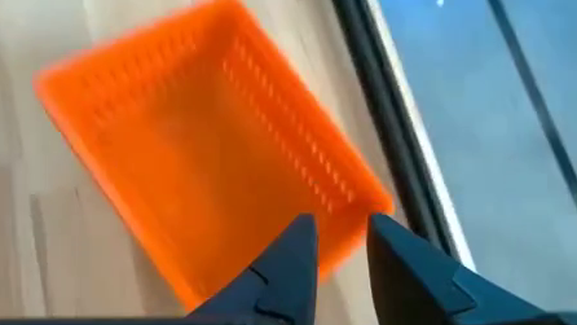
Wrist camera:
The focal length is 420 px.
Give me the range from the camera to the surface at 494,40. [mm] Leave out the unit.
1471
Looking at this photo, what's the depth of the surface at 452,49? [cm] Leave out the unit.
138.9
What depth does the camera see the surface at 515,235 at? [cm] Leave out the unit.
126.3
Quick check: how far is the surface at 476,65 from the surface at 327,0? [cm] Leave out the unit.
125.0
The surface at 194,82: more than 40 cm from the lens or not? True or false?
False.
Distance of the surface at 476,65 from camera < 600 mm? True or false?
False.
